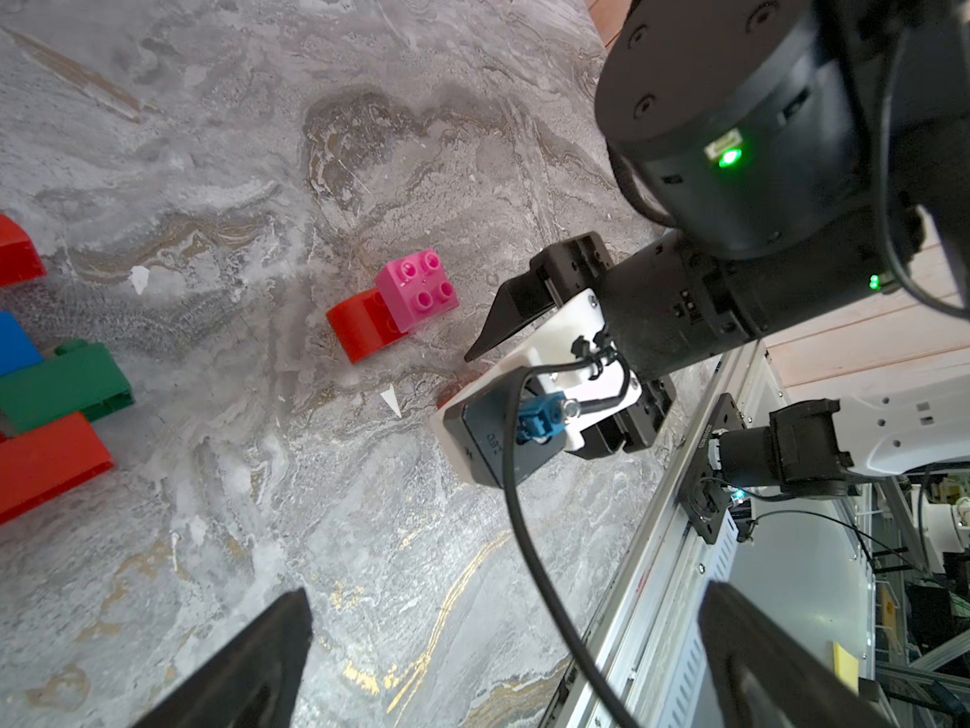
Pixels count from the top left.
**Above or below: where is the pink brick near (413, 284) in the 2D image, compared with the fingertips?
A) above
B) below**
A

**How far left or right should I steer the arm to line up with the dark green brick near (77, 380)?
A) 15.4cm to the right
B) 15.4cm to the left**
B

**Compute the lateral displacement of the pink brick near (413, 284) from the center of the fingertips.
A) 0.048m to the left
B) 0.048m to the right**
A

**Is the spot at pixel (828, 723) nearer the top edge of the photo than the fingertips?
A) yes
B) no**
B

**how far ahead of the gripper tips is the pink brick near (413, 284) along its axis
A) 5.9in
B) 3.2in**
A

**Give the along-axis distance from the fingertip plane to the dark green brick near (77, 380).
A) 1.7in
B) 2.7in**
B

